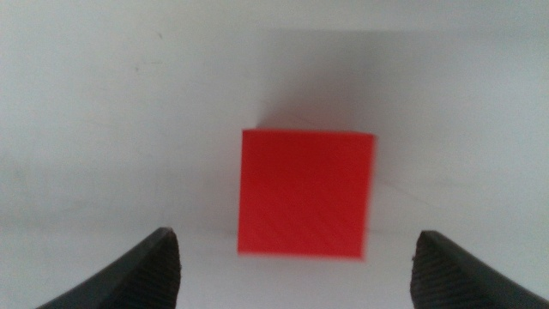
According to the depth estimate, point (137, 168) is 19.0 cm from the camera.
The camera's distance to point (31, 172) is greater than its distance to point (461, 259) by 9.4 cm.
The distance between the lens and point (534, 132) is 18.4 cm.
